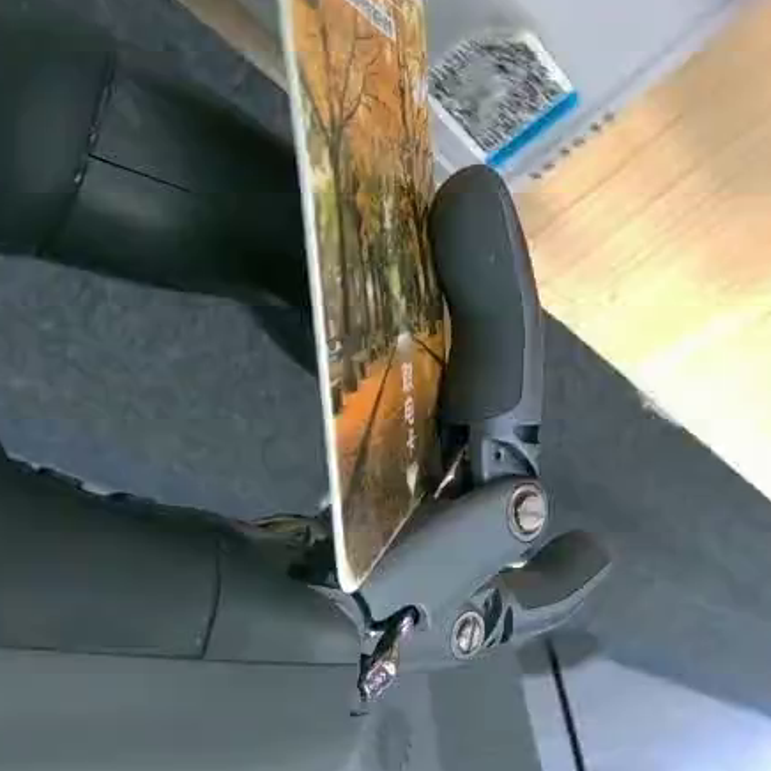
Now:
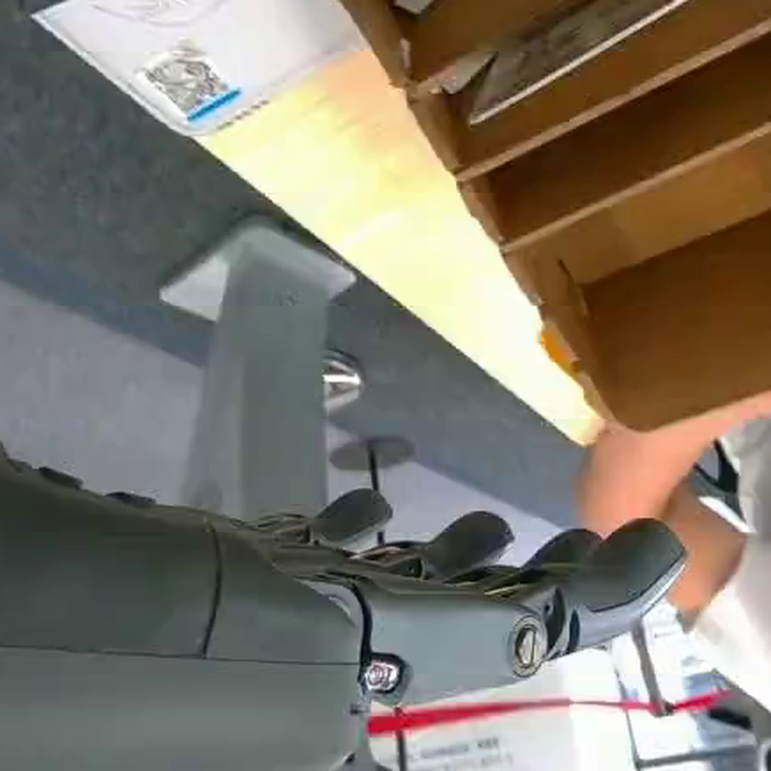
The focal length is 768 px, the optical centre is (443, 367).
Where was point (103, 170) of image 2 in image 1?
[261, 383]
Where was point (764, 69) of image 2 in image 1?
out of view
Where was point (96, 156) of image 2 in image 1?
[253, 370]
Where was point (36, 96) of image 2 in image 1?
[196, 319]
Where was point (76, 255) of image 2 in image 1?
[238, 473]
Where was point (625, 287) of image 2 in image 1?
out of view
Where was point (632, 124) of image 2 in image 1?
out of view
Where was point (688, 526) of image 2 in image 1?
out of view
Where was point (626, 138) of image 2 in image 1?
out of view
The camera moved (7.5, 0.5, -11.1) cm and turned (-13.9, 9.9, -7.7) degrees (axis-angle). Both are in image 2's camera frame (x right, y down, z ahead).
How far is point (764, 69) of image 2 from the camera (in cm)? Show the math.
Match in image 1: out of view, so can't triangulate
Depth by eye ≈ 19.7 cm
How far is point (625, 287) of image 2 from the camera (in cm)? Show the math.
Match in image 1: out of view, so can't triangulate
Depth by eye ≈ 27.5 cm
